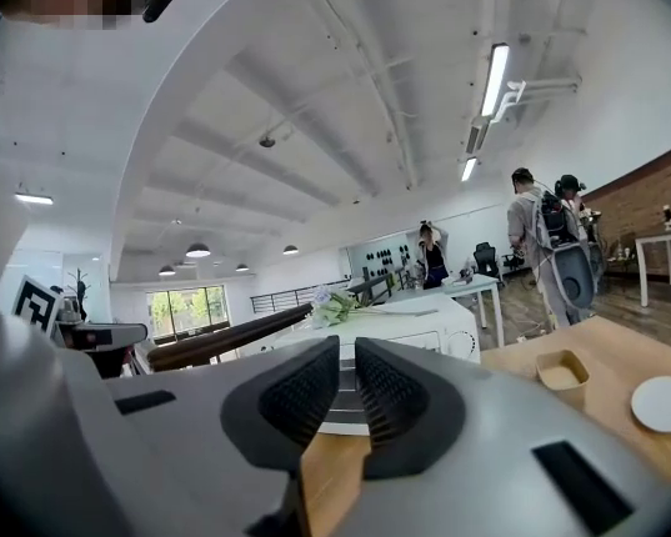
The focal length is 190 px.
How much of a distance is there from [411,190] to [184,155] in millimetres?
6095

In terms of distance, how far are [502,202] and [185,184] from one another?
858.8 cm

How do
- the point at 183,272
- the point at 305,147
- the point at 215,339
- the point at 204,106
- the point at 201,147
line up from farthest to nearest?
1. the point at 183,272
2. the point at 305,147
3. the point at 201,147
4. the point at 204,106
5. the point at 215,339

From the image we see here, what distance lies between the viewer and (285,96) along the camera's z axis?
1977 mm

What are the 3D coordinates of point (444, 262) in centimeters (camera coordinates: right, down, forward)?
(154.1, -5.6, 243.8)

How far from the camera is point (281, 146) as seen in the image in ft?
10.15

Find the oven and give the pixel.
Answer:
(424, 329)

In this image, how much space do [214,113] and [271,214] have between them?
3.84m

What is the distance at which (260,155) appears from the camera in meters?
3.24

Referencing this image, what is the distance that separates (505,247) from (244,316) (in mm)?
9764

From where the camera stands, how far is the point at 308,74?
1.65 m

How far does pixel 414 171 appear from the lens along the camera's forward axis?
14.154 feet

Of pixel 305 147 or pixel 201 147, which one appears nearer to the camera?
pixel 201 147

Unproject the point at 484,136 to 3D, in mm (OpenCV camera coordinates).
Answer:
(2495, -2161, 2163)

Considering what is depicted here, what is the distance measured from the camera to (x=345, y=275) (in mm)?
6726

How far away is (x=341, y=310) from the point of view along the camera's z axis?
0.47m

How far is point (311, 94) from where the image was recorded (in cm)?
199.8

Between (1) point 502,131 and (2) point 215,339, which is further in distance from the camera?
(1) point 502,131
